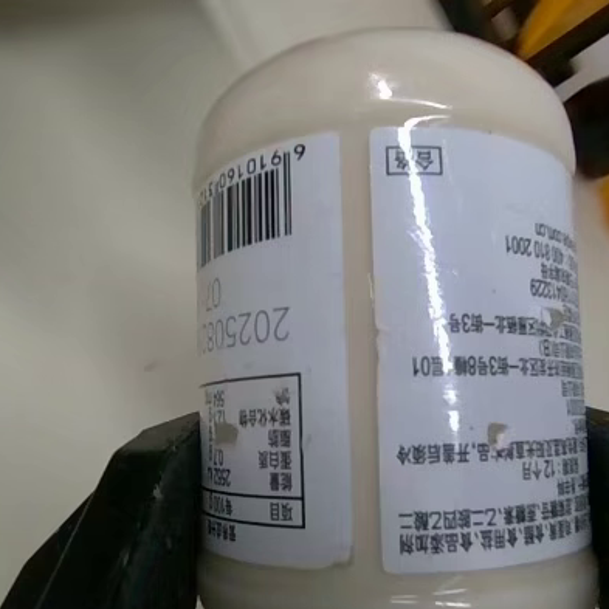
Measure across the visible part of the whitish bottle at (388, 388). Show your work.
True size ≈ 5.0 cm
Opposite edges: (201, 395), (582, 382)
Size in the image = √((582 − 201)² + (395 − 382)²) = 381 px
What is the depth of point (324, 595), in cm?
6.7
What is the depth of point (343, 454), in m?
0.068
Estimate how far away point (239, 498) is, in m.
0.074
